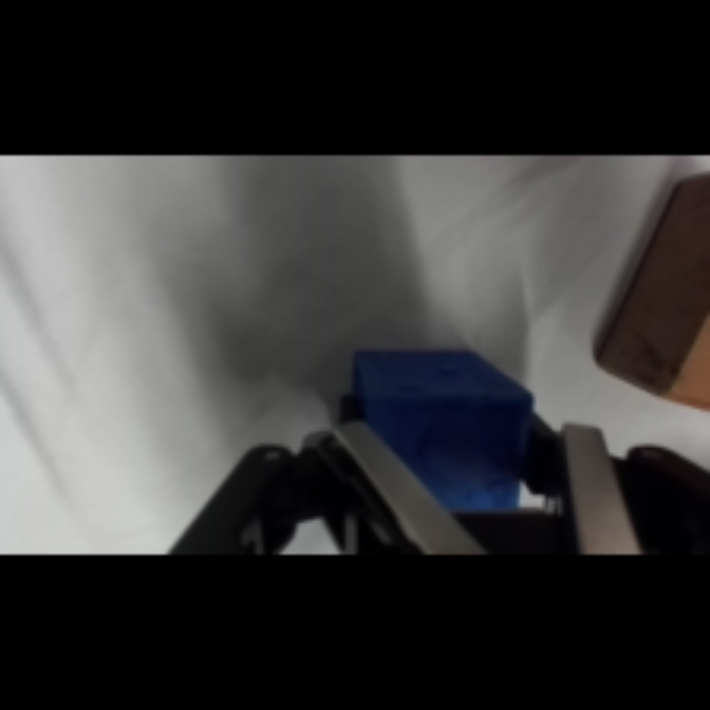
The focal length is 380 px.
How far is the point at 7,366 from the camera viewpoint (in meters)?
0.155

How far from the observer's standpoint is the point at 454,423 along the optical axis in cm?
12.1

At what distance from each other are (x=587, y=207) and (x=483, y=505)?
0.129 meters

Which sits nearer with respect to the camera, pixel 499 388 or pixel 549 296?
pixel 499 388

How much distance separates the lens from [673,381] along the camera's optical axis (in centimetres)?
14.6

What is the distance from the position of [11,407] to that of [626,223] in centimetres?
27.0

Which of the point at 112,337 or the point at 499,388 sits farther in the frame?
the point at 112,337

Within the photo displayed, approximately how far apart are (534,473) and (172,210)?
0.526ft

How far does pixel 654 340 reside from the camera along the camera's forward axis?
0.155 meters

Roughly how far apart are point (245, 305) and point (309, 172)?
2.27 inches

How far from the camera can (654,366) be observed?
15.3cm

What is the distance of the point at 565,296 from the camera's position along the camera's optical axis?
0.170 m

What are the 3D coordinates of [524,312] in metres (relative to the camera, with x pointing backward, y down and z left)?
(-0.170, -0.021, -0.074)

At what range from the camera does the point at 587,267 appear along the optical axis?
0.548ft

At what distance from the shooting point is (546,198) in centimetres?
15.7

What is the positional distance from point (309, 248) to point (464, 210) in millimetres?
65

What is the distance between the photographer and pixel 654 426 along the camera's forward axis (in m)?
0.192

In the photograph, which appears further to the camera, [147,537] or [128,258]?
[147,537]

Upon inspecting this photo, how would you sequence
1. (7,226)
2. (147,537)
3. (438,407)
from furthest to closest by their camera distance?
(147,537)
(7,226)
(438,407)

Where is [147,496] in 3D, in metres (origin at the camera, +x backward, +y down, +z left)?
(-0.176, 0.063, 0.096)

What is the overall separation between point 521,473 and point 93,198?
0.181 m

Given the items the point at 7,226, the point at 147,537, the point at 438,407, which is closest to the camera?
the point at 438,407

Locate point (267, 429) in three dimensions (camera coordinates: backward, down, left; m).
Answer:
(-0.173, 0.032, 0.040)
